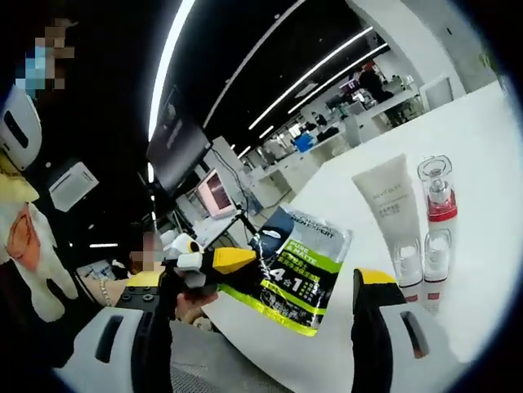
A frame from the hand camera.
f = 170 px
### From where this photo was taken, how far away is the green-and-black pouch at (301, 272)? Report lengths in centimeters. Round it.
17 cm from the camera.

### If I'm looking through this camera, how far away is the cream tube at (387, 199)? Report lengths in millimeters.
Estimated at 136 mm.

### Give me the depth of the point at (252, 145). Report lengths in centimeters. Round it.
The depth is 547 cm.

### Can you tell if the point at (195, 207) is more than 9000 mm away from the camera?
No

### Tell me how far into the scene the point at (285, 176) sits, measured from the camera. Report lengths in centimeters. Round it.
323 cm, roughly.

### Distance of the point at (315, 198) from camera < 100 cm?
Yes

